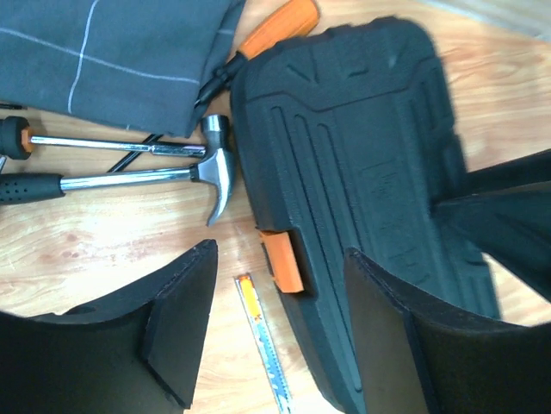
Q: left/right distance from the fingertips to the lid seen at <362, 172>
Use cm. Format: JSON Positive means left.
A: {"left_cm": -4.7}
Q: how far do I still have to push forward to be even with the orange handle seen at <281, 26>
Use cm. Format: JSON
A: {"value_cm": 15.7}
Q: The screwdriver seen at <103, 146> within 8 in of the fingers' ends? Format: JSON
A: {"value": true}
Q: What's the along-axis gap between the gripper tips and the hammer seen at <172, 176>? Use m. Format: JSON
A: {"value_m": 0.074}
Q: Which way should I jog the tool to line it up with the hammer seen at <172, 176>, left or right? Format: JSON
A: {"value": "left"}
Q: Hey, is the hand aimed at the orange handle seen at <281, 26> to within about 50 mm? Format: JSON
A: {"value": true}
